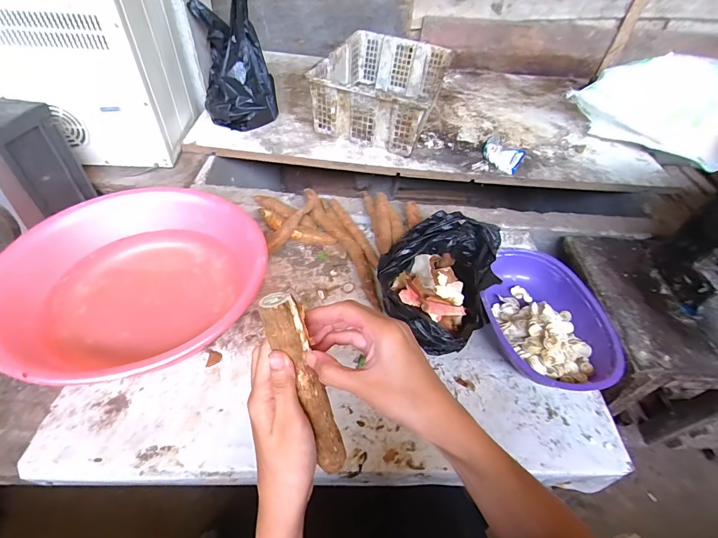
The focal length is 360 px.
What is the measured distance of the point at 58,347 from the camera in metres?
0.557

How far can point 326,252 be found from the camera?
81.5 cm

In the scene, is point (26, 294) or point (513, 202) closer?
point (26, 294)

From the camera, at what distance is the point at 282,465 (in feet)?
0.800

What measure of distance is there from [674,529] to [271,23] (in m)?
2.116

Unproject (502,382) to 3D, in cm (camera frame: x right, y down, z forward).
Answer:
(24.8, 19.6, 62.2)

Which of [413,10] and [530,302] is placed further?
[413,10]

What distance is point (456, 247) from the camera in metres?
0.738

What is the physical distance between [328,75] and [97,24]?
555 mm

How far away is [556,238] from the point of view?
0.921 m

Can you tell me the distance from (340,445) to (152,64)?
905 mm

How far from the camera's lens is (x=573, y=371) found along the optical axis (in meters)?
0.603

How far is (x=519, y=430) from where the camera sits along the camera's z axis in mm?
564

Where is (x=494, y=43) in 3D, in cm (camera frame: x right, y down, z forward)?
(53.4, -88.8, 141.7)

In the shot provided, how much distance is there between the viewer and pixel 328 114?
100.4 centimetres

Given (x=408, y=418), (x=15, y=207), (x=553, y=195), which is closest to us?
(x=408, y=418)

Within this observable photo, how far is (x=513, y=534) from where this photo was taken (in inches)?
10.47

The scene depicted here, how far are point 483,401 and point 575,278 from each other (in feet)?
1.028

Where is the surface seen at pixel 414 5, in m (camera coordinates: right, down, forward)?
(0.210, -0.995, 1.361)

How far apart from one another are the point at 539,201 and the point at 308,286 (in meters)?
1.032

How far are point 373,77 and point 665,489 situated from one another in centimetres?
163.3

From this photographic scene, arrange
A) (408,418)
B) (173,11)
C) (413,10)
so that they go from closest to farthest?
(408,418) → (173,11) → (413,10)

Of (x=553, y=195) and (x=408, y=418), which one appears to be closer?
(x=408, y=418)
